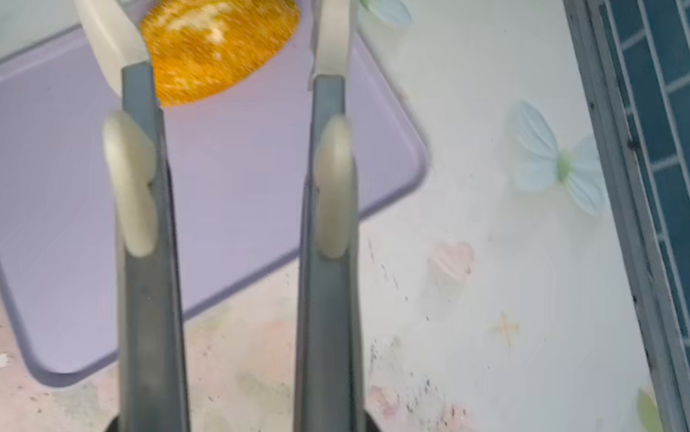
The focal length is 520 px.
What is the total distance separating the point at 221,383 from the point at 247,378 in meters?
0.02

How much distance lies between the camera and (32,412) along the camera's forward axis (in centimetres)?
39.5

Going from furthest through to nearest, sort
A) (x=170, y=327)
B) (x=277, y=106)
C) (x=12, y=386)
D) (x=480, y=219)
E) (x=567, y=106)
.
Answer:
(x=567, y=106)
(x=480, y=219)
(x=277, y=106)
(x=12, y=386)
(x=170, y=327)

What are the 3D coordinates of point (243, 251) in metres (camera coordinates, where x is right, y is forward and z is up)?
(-0.090, 0.455, -0.028)

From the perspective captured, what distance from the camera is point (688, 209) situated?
580mm

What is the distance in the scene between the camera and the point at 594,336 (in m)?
0.53

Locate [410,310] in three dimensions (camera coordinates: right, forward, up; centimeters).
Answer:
(5.0, 48.8, -7.3)

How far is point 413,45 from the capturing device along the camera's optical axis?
53.6 cm

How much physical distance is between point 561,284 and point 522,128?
137 millimetres

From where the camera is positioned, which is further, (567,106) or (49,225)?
(567,106)

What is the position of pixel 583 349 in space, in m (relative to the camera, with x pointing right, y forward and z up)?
(0.195, 0.523, -0.101)

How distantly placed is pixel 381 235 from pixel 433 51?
0.18m

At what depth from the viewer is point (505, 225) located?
525 mm

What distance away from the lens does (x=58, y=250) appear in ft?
1.36

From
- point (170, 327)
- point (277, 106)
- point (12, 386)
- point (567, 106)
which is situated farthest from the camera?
point (567, 106)

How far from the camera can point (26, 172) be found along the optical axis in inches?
16.55

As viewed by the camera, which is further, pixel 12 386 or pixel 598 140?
pixel 598 140

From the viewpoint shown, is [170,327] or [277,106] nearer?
[170,327]

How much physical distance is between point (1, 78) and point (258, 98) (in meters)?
0.24

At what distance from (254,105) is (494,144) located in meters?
0.23

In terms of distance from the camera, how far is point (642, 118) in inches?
24.37

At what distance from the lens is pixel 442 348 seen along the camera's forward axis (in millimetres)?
490
